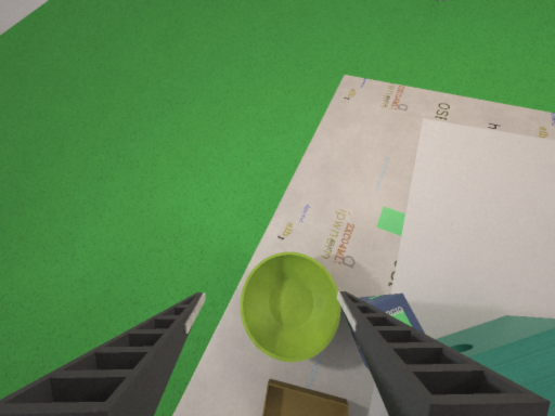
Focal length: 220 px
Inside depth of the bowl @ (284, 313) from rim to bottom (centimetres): 4.1 cm
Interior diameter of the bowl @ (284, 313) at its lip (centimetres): 13.2 cm
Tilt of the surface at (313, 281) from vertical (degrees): 46 degrees
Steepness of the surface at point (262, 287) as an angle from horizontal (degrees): 44 degrees
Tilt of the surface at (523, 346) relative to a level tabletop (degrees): 1 degree
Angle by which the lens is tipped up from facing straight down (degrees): 25 degrees
